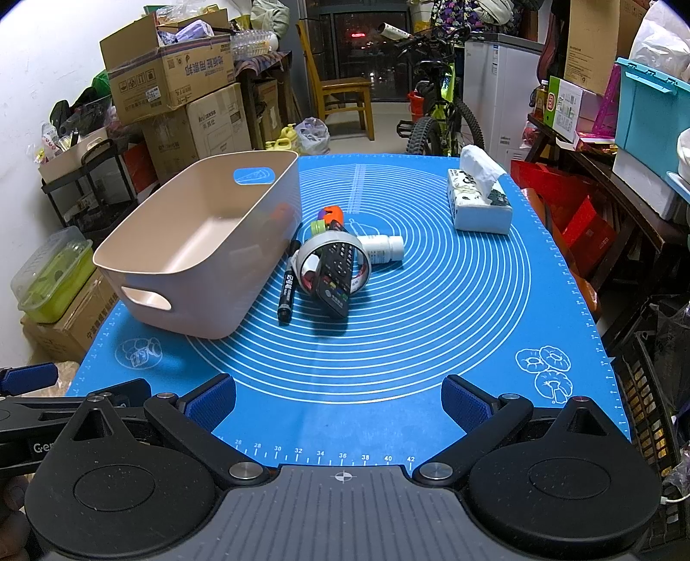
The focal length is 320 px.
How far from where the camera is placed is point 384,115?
2.497 meters

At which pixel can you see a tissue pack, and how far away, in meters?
(479, 199), 0.431 meters

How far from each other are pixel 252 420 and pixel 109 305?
3.093 feet

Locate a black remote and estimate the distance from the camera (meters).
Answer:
[334,278], 0.362 meters

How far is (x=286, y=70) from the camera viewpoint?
154.1cm

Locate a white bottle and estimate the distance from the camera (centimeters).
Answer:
[384,249], 40.1 centimeters

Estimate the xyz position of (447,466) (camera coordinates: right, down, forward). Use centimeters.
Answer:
(2.2, 3.4, 5.9)

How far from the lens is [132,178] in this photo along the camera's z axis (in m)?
0.982

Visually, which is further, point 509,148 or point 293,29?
point 293,29

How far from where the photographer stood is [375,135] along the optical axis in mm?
2095

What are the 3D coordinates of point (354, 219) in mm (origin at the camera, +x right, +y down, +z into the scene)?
(18, -135, 506)

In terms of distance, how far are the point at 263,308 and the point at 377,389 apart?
0.567 ft

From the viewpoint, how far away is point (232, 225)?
1.717 ft

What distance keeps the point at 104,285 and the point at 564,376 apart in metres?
1.198

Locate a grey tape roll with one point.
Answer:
[334, 248]

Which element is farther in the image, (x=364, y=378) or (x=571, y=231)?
(x=571, y=231)

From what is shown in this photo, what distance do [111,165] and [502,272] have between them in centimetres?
128.8

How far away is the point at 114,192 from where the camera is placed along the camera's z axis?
0.998 metres

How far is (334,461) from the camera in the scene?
0.828ft

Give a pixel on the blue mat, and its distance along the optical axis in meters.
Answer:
(453, 302), 0.368 meters

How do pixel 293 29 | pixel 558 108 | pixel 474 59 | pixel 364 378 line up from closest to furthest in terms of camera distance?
1. pixel 364 378
2. pixel 558 108
3. pixel 474 59
4. pixel 293 29

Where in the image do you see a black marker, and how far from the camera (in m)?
(288, 287), 0.386 m

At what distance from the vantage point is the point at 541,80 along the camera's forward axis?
36.96 inches
